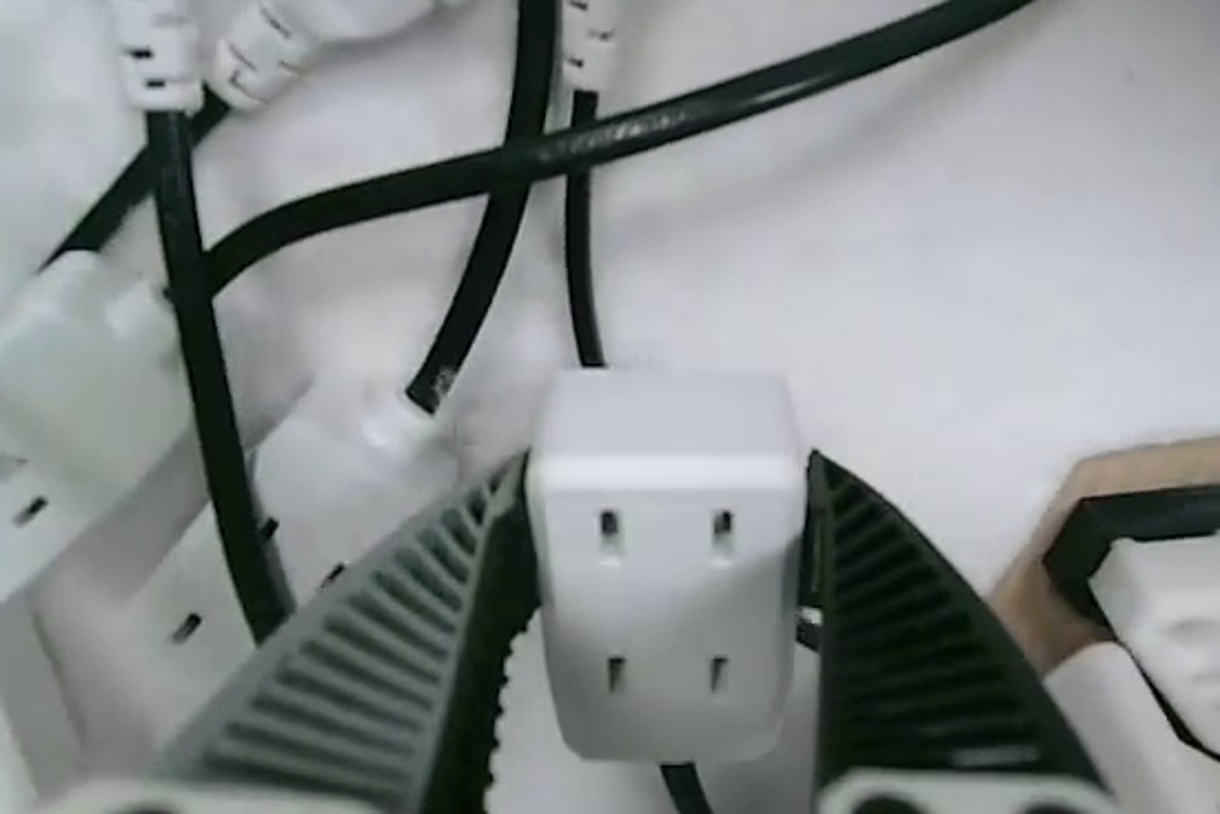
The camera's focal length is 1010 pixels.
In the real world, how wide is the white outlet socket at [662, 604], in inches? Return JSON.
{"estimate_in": 1.2}
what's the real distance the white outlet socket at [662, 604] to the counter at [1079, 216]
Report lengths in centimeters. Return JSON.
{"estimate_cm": 7.7}
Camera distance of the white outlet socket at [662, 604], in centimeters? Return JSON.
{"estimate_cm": 11.5}
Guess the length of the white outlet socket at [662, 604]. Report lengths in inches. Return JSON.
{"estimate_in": 2.0}
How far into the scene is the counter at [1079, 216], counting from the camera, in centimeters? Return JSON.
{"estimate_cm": 13.8}
